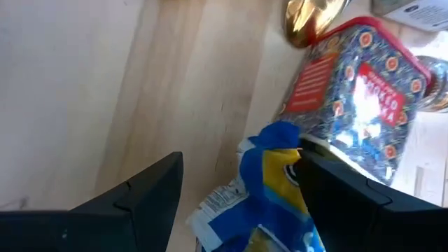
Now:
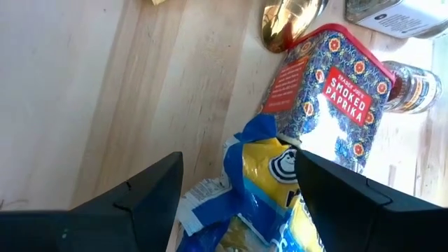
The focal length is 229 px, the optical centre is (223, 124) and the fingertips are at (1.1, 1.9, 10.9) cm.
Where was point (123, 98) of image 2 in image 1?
[143, 96]
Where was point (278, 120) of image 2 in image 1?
[304, 120]
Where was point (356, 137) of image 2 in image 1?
[388, 138]
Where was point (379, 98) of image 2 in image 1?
[413, 96]
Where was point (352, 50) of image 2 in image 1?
[385, 44]
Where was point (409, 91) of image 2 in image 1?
[444, 88]
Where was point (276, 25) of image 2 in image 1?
[299, 20]
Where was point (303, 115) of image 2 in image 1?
[332, 114]
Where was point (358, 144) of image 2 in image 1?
[390, 146]
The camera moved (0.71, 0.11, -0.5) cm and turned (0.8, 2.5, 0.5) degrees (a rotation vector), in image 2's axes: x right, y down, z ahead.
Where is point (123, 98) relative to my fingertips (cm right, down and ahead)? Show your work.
Same point in image 1: (143, 96)
Lens distortion: small
Corrected for the turn = (143, 96) rotated by (-0.8, -2.5, -0.5) degrees = (132, 100)
Shift in x = 132 - 123 = 9 px, too small to triangulate
Estimated depth ≈ 12.5 cm
Right of the camera = (x - centre x) * depth / focal length = (123 - 223) * 12.5 / 229 = -5.5 cm
Down from the camera = (y - centre y) * depth / focal length = (98 - 124) * 12.5 / 229 = -1.4 cm
Offset = (right, down, depth) - fingertips = (-5.5, -1.4, 12.5) - (1.1, 1.9, 10.9) = (-6.6, -3.3, 1.6) cm
Would closing now pinch that exact spot? no
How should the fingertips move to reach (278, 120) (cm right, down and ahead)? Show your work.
Same point in image 1: (304, 120)
Lens distortion: small
Corrected for the turn = (304, 120) rotated by (-0.8, -2.5, -0.5) degrees = (293, 123)
Shift in x = 293 - 278 = 15 px
Pixels from centre = 293 - 223 = 70 px
Depth = (focal length * move right - pixels from centre * move ahead) / shift = (229 * 0.71 - 70 * (-0.5)) / 15 = (162.59 - (-35)) / 15 = 197.59 / 15 = 13.2 cm
Right of the camera = (x - centre x) * depth / focal length = (278 - 223) * 13.2 / 229 = 3.2 cm
Down from the camera = (y - centre y) * depth / focal length = (120 - 124) * 13.2 / 229 = -0.2 cm
Offset = (right, down, depth) - fingertips = (3.2, -0.2, 13.2) - (1.1, 1.9, 10.9) = (2.1, -2.1, 2.3) cm
Would closing now pinch that exact spot? no
